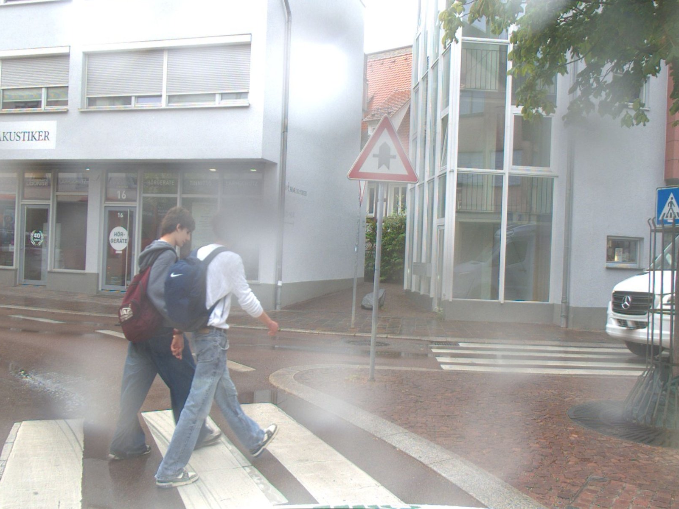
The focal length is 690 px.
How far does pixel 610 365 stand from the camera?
1022cm

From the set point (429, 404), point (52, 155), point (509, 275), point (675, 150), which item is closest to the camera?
point (429, 404)

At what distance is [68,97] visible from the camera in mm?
17422

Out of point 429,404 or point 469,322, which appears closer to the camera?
point 429,404

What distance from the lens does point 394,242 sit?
86.9 ft

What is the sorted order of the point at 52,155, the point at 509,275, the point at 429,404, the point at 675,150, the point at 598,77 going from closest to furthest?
the point at 429,404, the point at 598,77, the point at 675,150, the point at 52,155, the point at 509,275

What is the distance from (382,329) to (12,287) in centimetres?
1122

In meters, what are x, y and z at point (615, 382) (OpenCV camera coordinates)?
(3.33, 1.47, 8.32)

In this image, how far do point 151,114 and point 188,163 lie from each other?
142 cm

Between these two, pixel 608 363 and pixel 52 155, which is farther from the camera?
pixel 52 155

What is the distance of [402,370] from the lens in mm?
8690

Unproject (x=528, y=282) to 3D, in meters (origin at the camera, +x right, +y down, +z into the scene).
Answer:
(5.74, 0.81, 20.92)

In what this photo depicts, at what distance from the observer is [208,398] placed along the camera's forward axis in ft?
14.8

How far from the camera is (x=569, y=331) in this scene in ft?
50.6

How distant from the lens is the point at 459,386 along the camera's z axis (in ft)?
26.0

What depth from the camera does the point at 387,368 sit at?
8.78 meters

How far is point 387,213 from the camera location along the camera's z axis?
29.0 m

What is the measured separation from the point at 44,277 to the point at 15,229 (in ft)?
5.07

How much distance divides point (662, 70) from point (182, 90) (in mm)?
12968

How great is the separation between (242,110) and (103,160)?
3.93 m

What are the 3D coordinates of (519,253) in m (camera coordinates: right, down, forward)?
(5.06, -0.03, 19.40)

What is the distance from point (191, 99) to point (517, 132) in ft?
30.4

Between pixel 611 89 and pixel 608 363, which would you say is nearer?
pixel 611 89
